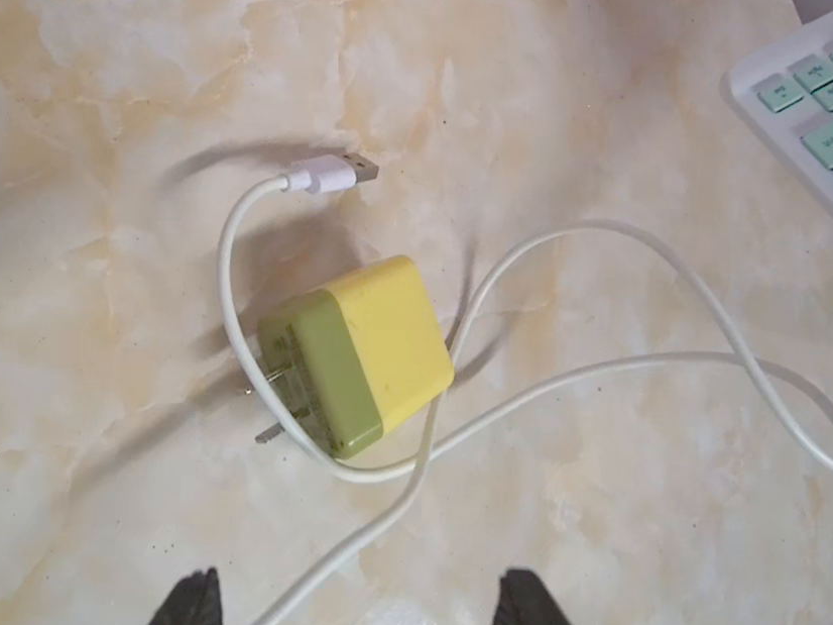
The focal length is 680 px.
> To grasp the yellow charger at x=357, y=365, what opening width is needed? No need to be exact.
5 cm
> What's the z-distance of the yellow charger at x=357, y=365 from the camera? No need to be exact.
19 cm
